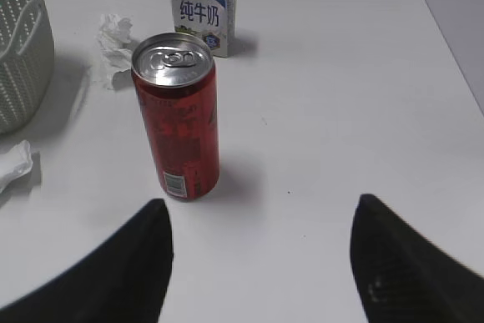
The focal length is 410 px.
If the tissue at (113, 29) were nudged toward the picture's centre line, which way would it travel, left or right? Right.
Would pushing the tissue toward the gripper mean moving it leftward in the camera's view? No.
